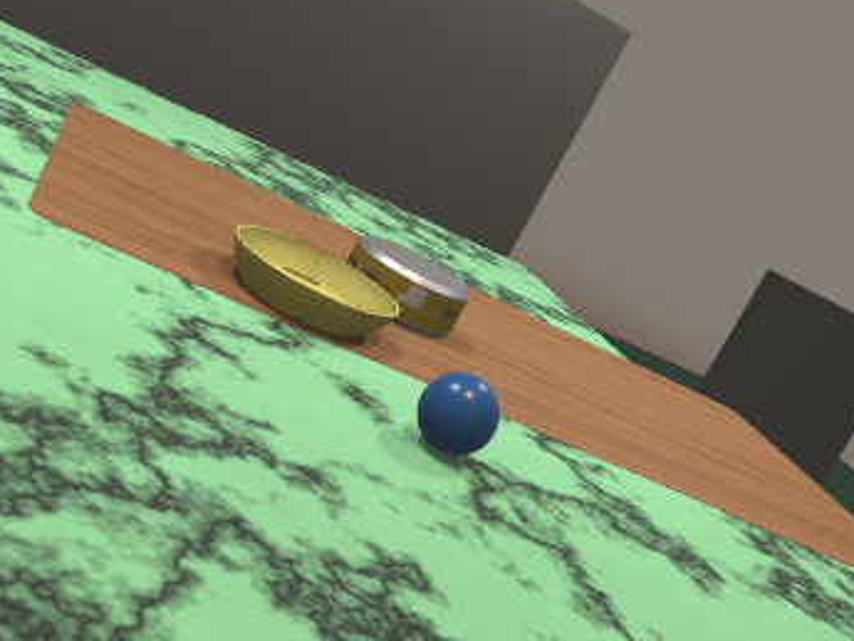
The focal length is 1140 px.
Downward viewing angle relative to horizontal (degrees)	12
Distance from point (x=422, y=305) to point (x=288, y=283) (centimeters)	14.1
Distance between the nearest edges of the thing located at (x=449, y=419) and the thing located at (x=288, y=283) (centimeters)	8.4
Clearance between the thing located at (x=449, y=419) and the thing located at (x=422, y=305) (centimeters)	17.3
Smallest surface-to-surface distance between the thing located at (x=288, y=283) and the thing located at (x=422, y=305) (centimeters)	2.3
